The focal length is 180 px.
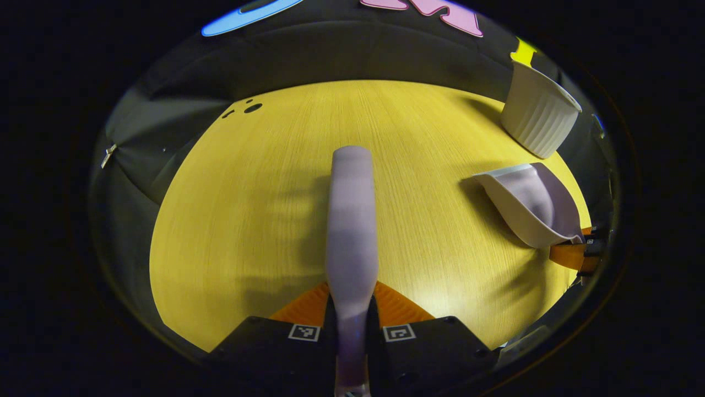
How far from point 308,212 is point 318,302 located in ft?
0.354

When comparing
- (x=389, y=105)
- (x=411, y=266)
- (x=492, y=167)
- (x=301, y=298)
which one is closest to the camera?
(x=301, y=298)

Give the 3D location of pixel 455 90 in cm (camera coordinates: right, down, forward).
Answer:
(33.7, -40.9, 38.7)

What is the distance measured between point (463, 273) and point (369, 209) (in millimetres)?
127

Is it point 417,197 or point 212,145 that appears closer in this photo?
point 417,197

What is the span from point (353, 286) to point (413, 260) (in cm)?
7.7

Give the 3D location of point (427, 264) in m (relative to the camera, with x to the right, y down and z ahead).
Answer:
(0.072, 0.068, 0.148)

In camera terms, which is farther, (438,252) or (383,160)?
(383,160)

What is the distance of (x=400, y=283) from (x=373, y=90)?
0.442m

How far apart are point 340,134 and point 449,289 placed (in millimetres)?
270

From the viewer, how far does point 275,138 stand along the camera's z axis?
25.6 cm

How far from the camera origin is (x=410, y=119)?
272 mm

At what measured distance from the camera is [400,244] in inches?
6.36

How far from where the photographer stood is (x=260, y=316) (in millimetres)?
118

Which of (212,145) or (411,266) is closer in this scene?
(411,266)

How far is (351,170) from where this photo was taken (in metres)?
0.137

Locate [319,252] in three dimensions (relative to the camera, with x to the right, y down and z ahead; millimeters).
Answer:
(-31, 54, 160)

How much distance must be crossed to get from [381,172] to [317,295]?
0.544 feet

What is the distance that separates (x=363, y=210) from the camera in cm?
12.4

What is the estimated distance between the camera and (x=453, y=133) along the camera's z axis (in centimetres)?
25.0

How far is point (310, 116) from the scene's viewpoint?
28.8 centimetres

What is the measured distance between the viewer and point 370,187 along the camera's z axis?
0.445ft

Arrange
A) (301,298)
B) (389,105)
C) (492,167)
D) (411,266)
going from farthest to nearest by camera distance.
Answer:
(389,105) > (492,167) > (411,266) > (301,298)
